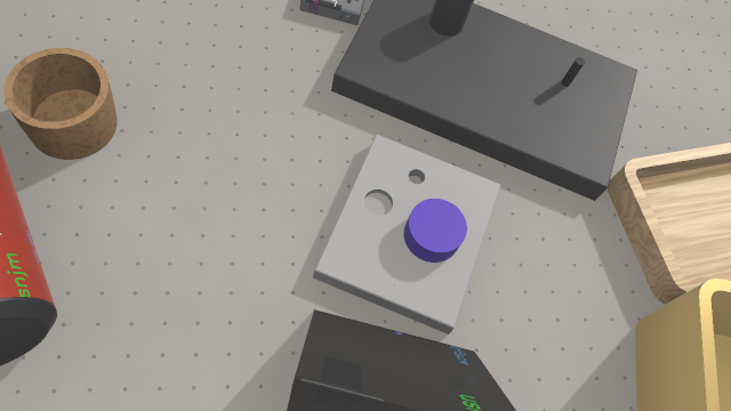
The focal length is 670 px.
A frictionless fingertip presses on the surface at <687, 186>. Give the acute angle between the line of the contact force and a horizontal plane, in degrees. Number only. 90
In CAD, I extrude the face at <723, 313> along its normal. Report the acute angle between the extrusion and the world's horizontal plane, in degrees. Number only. 0
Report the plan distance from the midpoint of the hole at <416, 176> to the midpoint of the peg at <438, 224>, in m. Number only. 0.028
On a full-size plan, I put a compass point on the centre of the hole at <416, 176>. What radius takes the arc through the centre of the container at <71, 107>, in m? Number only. 0.150
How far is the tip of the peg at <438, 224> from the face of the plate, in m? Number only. 0.011
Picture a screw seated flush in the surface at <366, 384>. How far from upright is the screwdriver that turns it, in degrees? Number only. 61
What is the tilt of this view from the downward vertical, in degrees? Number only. 27
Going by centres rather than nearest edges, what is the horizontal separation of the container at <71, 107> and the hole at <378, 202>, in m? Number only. 0.136
